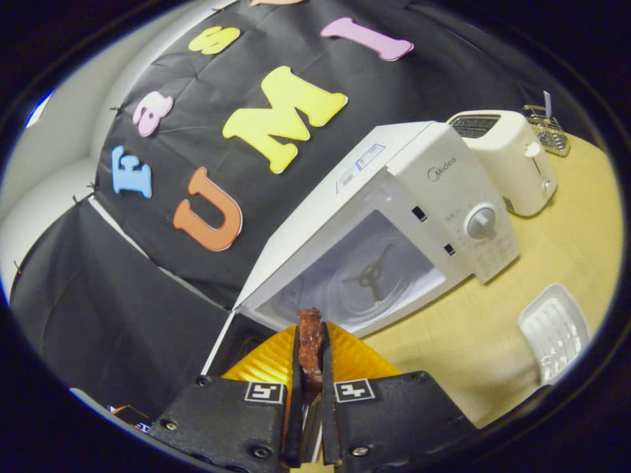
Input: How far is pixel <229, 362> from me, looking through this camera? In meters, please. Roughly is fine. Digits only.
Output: 0.21
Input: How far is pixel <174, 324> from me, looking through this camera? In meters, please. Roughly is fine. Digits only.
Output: 0.67
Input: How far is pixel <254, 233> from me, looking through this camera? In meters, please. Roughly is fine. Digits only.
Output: 0.73
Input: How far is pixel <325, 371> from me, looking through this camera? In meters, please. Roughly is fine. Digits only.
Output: 0.08
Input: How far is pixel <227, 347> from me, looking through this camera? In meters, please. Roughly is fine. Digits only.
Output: 0.23
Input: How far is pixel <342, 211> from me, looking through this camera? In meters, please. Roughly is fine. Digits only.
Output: 0.21
